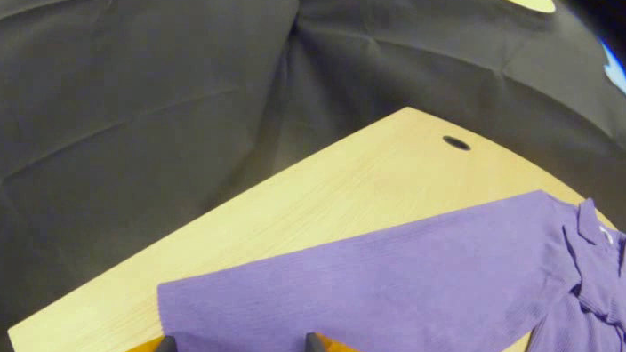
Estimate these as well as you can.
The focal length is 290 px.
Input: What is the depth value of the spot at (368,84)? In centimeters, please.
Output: Roughly 80.7 centimeters.
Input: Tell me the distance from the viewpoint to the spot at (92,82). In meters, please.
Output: Roughly 0.426 meters.
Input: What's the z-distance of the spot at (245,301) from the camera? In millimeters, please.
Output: Roughly 161 millimeters.
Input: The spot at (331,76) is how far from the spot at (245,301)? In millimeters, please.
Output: Roughly 842 millimeters.
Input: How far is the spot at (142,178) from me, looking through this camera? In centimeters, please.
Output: Roughly 59.4 centimeters.
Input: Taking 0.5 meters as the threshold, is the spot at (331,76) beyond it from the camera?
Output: Yes.
